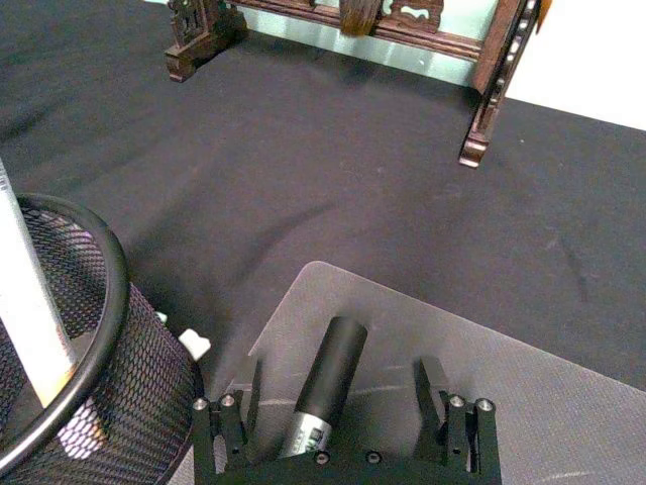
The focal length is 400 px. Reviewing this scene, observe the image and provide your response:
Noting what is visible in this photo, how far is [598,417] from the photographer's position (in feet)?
0.569

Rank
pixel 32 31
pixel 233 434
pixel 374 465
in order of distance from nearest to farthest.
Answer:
pixel 374 465, pixel 233 434, pixel 32 31

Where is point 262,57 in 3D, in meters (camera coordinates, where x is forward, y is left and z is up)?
(0.360, 0.053, 0.169)

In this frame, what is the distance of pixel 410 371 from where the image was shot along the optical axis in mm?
186

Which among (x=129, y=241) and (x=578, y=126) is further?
(x=578, y=126)

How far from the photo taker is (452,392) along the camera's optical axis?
18.1cm

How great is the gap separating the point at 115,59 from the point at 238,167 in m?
0.193

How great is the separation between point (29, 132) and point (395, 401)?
12.48 inches

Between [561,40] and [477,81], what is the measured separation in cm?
7.2

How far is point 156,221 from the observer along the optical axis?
0.243 m

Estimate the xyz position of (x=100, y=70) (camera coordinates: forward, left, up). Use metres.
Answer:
(0.346, 0.194, 0.152)

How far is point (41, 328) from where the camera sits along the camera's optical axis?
0.124 meters

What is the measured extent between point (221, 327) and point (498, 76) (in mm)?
222

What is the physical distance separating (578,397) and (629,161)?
0.615ft

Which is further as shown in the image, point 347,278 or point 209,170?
point 209,170

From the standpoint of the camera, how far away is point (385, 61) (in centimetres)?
35.1

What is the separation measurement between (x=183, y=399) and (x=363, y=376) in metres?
0.080

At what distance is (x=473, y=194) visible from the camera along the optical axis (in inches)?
10.11

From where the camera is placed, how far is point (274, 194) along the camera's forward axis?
25.7 centimetres

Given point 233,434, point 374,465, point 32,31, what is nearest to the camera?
point 374,465

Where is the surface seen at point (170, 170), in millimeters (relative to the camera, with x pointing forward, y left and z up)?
(271, 103, 50)

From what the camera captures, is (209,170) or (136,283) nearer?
(136,283)

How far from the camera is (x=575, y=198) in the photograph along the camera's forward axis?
25.4 cm
